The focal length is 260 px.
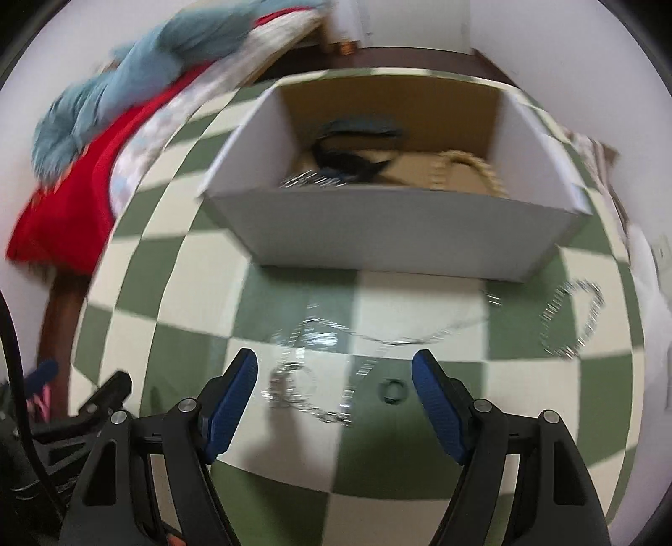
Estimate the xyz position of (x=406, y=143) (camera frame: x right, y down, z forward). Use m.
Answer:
(0.060, -0.119, 0.188)

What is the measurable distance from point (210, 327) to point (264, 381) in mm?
54

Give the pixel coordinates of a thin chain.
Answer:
(413,342)

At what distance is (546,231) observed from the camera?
0.09 metres

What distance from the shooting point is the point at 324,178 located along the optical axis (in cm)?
18.5

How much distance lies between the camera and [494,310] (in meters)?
0.13

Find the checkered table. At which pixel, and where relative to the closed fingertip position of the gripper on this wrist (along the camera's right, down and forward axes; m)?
[421, 421], offset (0.043, 0.033, -0.015)

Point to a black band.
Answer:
(349, 159)

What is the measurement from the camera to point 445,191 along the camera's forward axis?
0.09 metres

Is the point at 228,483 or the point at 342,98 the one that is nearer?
the point at 228,483

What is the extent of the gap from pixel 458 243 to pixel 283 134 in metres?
0.16

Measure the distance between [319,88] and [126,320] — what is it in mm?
250

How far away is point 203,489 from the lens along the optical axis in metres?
0.04

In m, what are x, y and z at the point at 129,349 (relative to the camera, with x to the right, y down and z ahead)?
(-0.171, 0.054, 0.161)

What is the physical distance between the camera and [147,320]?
0.17 m

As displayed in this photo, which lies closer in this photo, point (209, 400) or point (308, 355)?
point (209, 400)

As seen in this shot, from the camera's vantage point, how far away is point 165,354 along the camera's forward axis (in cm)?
15.4

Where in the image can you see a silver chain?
(329, 416)

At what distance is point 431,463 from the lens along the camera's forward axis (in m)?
0.10

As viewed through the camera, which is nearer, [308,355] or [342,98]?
[308,355]

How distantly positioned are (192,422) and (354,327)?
0.322ft

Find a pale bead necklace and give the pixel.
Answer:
[466, 169]

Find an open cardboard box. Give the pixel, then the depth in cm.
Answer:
[399, 227], 11.7 cm
